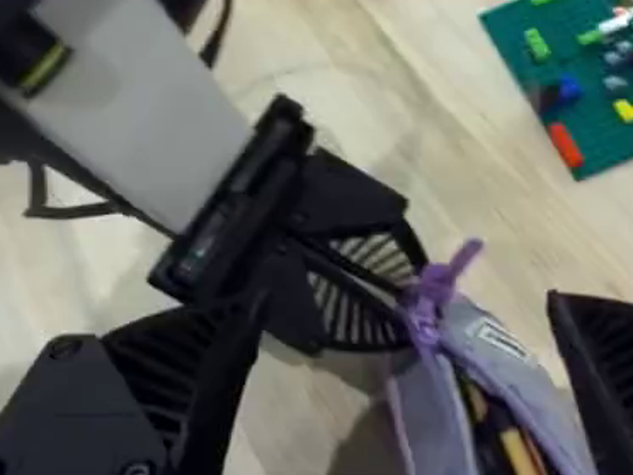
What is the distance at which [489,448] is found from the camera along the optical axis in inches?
12.34

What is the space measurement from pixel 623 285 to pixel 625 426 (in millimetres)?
277

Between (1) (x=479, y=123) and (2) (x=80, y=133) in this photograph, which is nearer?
(2) (x=80, y=133)

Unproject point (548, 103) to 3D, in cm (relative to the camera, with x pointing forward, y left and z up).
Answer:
(41.2, -15.9, 9.3)

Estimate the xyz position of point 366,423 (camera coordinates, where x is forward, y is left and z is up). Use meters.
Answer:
(0.372, -0.030, -0.112)

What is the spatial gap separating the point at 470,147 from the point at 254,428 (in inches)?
9.26

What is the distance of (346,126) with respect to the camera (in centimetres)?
46.2

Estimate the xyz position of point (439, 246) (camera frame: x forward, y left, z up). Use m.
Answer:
(0.405, -0.082, -0.006)

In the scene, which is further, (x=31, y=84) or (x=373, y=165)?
(x=373, y=165)

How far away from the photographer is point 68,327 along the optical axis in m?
0.453

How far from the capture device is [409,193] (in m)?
0.426

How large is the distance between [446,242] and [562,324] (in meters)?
0.246

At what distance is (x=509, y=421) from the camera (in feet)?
1.008

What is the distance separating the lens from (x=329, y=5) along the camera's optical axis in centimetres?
51.4

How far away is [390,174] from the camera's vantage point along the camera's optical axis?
17.17 inches

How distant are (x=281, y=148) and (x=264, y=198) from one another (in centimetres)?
2.4

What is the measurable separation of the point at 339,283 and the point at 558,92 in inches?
8.96

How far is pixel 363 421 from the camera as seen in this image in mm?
373

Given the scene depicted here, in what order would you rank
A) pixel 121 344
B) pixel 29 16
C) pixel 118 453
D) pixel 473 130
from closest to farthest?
pixel 118 453 → pixel 121 344 → pixel 29 16 → pixel 473 130

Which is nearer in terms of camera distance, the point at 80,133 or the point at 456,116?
the point at 80,133

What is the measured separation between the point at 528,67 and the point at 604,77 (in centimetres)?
5.4

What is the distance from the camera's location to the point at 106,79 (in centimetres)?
22.5

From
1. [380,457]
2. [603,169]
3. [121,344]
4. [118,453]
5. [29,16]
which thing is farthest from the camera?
[603,169]
